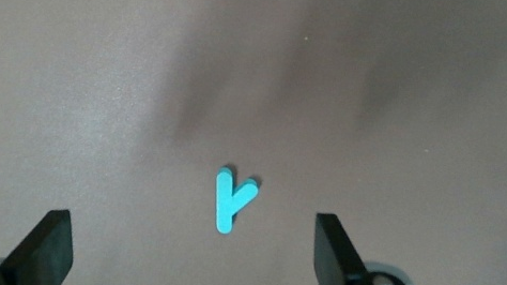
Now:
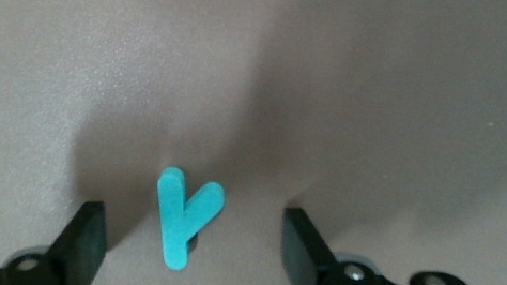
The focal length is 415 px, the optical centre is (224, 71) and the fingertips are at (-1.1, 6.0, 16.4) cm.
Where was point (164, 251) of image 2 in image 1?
[217, 221]
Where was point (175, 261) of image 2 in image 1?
[224, 229]
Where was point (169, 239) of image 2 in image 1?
[221, 214]
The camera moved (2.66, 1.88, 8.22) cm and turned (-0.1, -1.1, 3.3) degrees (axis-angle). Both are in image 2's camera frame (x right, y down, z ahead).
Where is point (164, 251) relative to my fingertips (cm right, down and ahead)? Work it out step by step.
Match in image 1: (217, 221)
Lens distortion: small
Corrected for the turn = (217, 221) rotated by (0.1, 1.1, -3.3) degrees = (234, 220)
Parallax in x = 234 - 164 = 70 px
Pixels from centre = 234 - 224 = 10 px
Depth = (focal length * move right - pixels from centre * move ahead) / parallax = (415 * 2.66 - 10 * 8.22) / 70 = (1103.9 - 82.2) / 70 = 1021.7 / 70 = 14.6 cm
Right of the camera = (x - centre x) * depth / focal length = (164 - 224) * 14.6 / 415 = -2.1 cm
Down from the camera = (y - centre y) * depth / focal length = (251 - 71) * 14.6 / 415 = 6.3 cm
Offset = (right, down, depth) - fingertips = (-2.1, 6.3, 14.6) - (-1.1, 6.0, 16.4) = (-1.0, 0.3, -1.8) cm
Is that point where the fingertips would close? yes
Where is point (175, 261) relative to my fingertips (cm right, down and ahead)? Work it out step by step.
Match in image 1: (224, 229)
Lens distortion: small
Corrected for the turn = (224, 229) rotated by (0.1, 1.1, -3.3) degrees = (241, 228)
Parallax in x = 241 - 175 = 66 px
Pixels from centre = 241 - 224 = 17 px
Depth = (focal length * move right - pixels from centre * move ahead) / parallax = (415 * 2.66 - 17 * 8.22) / 66 = (1103.9 - 139.74) / 66 = 964.16 / 66 = 14.6 cm
Right of the camera = (x - centre x) * depth / focal length = (175 - 224) * 14.6 / 415 = -1.7 cm
Down from the camera = (y - centre y) * depth / focal length = (261 - 71) * 14.6 / 415 = 6.7 cm
Offset = (right, down, depth) - fingertips = (-1.7, 6.7, 14.6) - (-1.1, 6.0, 16.4) = (-0.6, 0.7, -1.8) cm
Is that point where the fingertips would close? yes
